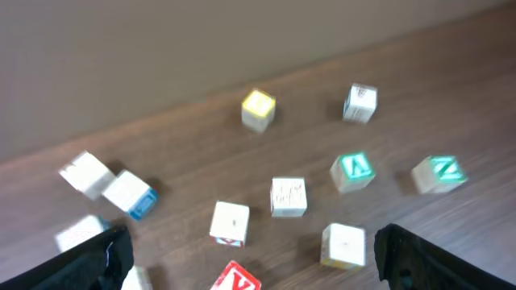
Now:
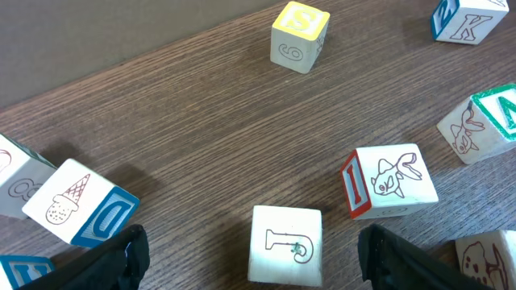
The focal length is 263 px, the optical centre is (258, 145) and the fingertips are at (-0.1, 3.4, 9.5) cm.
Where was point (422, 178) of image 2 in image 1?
[301, 196]
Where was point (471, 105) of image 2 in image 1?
[338, 161]
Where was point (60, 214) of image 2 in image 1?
[122, 198]
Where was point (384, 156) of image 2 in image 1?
[286, 183]
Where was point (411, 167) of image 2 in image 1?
[297, 190]
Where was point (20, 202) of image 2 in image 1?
[96, 191]
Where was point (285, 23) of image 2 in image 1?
[248, 105]
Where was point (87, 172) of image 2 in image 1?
[136, 178]
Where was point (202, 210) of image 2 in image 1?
[192, 205]
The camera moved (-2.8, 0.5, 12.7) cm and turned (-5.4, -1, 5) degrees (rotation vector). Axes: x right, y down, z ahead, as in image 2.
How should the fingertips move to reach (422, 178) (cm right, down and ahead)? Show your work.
Same point in image 1: (301, 196)
Lens distortion: small
With the camera's turn undone = (301, 196) rotated by (5.4, 1, -5) degrees = (308, 167)
Parallax in x = 308 - 422 = -114 px
Pixels from centre = 308 - 258 = 50 px
Depth = (focal length * move right - pixels from centre * move ahead) / parallax = (263 * (-2.8) - 50 * 12.7) / (-114) = (-736.4 - 635) / (-114) = -1371.4 / (-114) = 12.0 cm
Right of the camera = (x - centre x) * depth / focal length = (422 - 258) * 12.0 / 263 = 7.5 cm
Down from the camera = (y - centre y) * depth / focal length = (178 - 145) * 12.0 / 263 = 1.5 cm
Offset = (right, down, depth) - fingertips = (7.5, 1.5, 12.0) - (-0.1, 3.4, 9.5) = (7.6, -1.9, 2.5) cm
Would the fingertips close on that exact spot? no
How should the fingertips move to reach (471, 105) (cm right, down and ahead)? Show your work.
Same point in image 1: (338, 161)
Lens distortion: small
With the camera's turn undone = (338, 161) rotated by (5.4, 1, -5) degrees = (343, 129)
Parallax in x = 343 - 471 = -128 px
Pixels from centre = 343 - 258 = 85 px
Depth = (focal length * move right - pixels from centre * move ahead) / parallax = (263 * (-2.8) - 85 * 12.7) / (-128) = (-736.4 - 1079.5) / (-128) = -1815.9 / (-128) = 14.2 cm
Right of the camera ~ 11.7 cm
Down from the camera ~ -2.2 cm
Offset = (right, down, depth) - fingertips = (11.7, -2.2, 14.2) - (-0.1, 3.4, 9.5) = (11.8, -5.6, 4.7) cm
Would the fingertips close on that exact spot? no
